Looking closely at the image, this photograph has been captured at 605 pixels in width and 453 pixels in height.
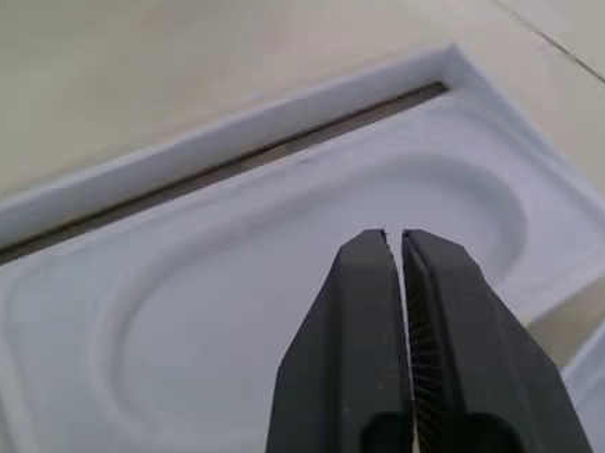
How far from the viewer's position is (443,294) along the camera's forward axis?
0.232 feet

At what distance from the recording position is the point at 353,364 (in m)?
0.062

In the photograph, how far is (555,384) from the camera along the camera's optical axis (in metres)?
0.062

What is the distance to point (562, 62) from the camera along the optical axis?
0.818 ft

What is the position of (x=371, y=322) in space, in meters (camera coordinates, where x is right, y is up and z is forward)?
(0.009, -0.012, 0.068)

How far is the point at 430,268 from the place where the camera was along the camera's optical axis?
0.250ft

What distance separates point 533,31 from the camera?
26.3 cm

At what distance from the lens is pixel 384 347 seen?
6.4 cm

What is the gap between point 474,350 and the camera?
6.3cm

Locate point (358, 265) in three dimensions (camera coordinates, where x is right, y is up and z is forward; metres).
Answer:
(0.008, -0.006, 0.080)

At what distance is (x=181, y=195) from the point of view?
160 millimetres
